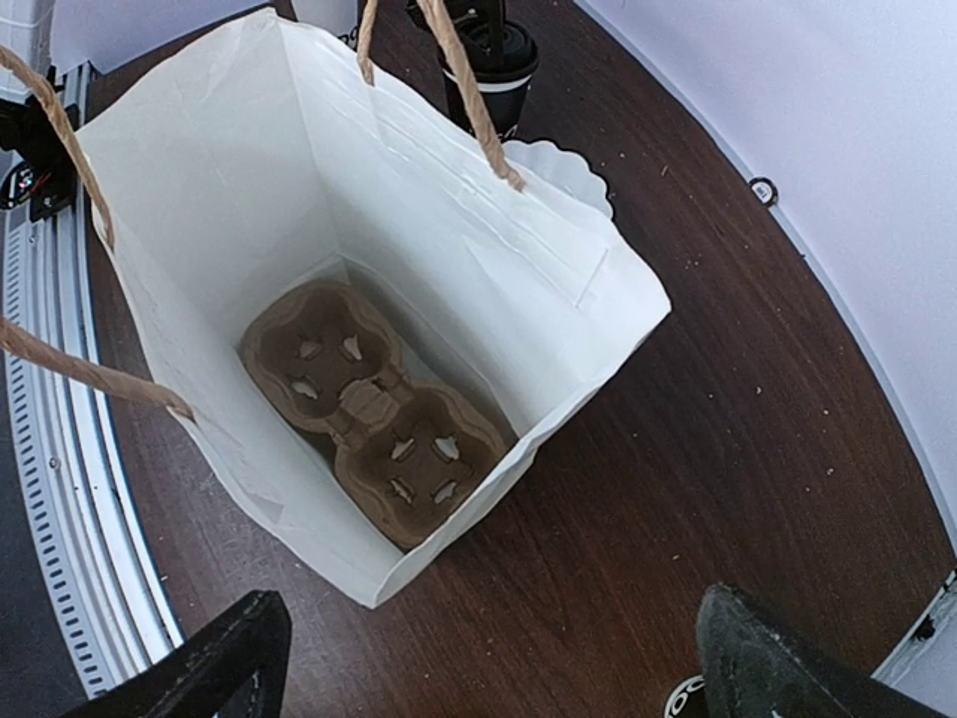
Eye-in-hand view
[request] Measure how far the bag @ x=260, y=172 is from the gripper's fingertips. A rough figure will do.
[reply] around 10 inches
